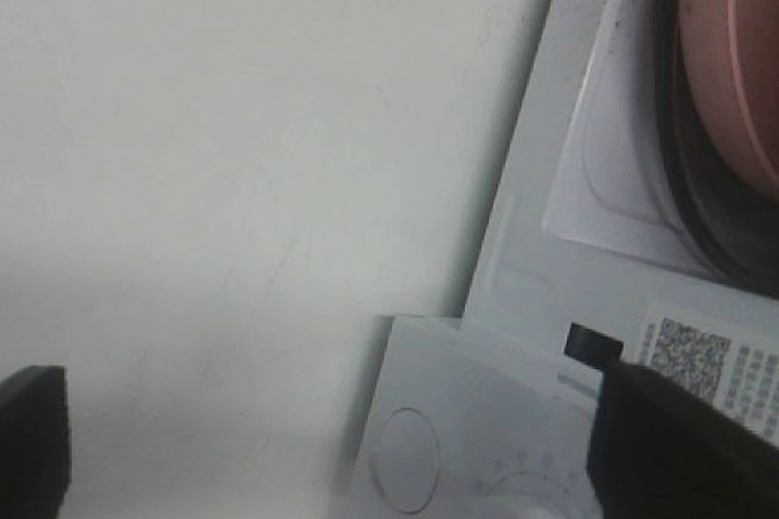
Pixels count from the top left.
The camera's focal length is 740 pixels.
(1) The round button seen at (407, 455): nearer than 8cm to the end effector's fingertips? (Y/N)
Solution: N
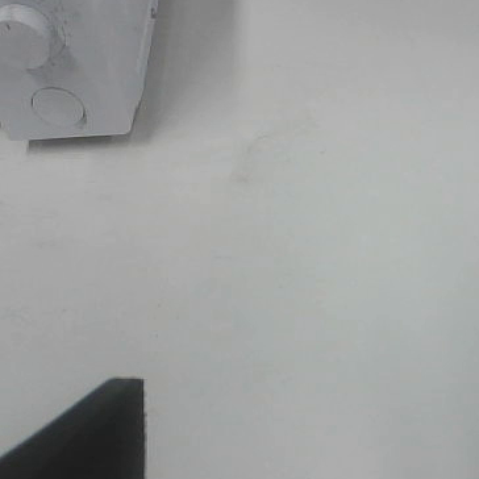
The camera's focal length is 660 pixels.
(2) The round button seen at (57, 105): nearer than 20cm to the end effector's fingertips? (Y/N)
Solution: N
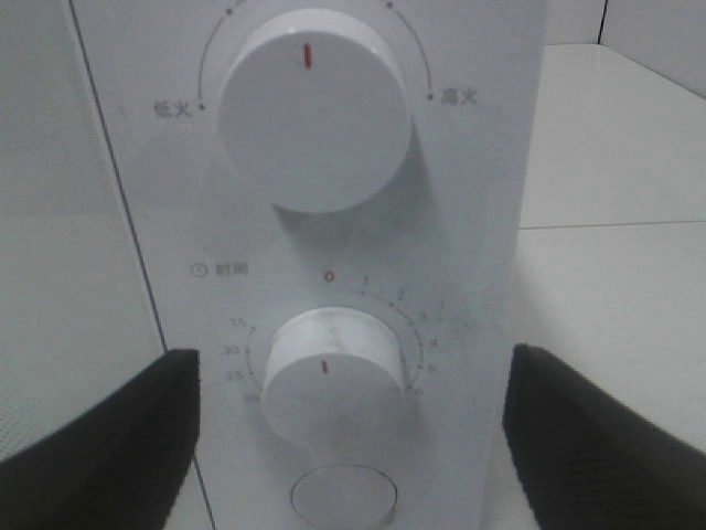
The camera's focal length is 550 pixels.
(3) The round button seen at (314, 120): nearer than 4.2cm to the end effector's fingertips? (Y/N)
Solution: N
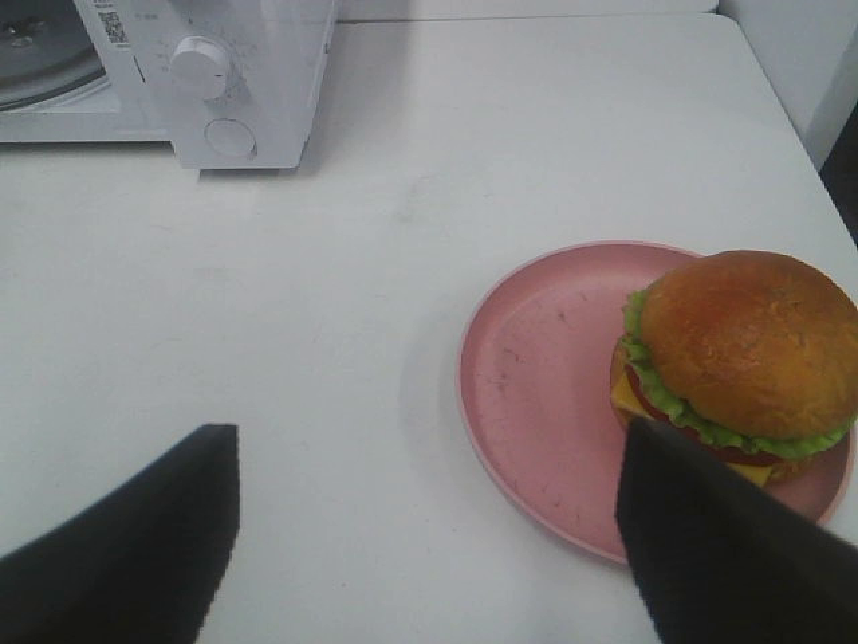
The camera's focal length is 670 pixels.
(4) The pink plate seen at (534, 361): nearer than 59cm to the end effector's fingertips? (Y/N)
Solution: Y
